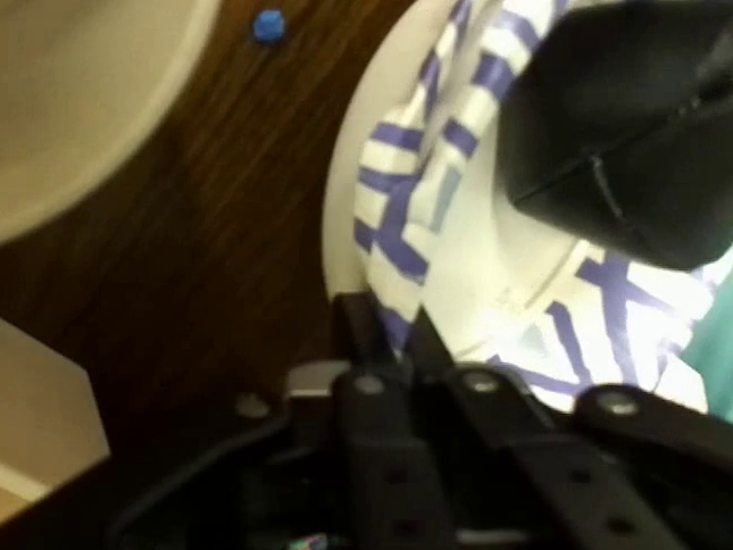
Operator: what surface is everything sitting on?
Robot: a dark brown wooden surface
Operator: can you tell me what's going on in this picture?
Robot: a dark robot gripper is holding or touching a white cloth with purple-blue markings on a pale round dish, with a black object resting on top and a small blue piece nearby.
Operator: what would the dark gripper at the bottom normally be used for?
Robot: it's used for grasping and moving objects.
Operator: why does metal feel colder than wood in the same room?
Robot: metal conducts heat away from your hand faster than wood does.
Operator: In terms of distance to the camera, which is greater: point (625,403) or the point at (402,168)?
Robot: The point at (402,168).
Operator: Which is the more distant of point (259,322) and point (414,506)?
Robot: Point (259,322).
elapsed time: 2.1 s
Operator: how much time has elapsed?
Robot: 2.1 seconds
